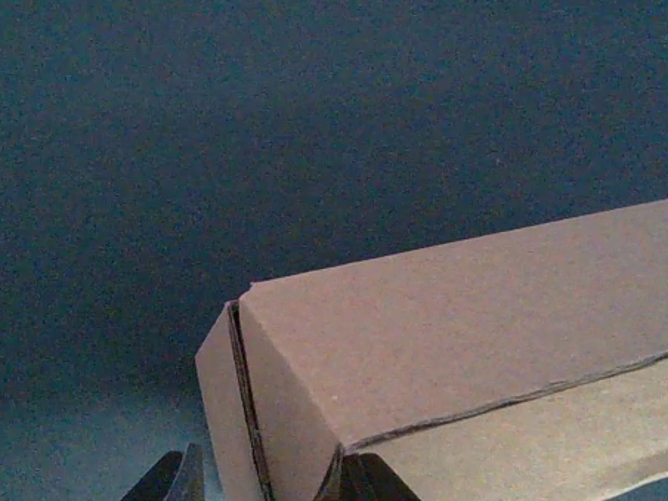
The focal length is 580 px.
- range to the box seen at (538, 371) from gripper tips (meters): 0.045
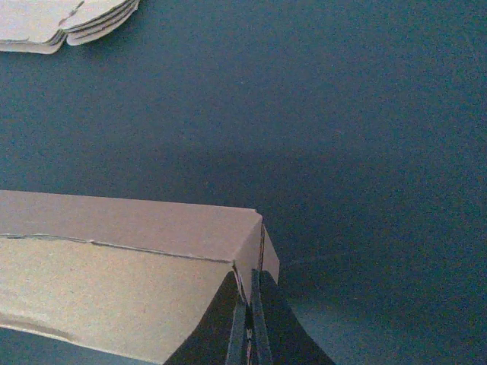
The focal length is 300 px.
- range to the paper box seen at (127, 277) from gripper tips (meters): 0.045
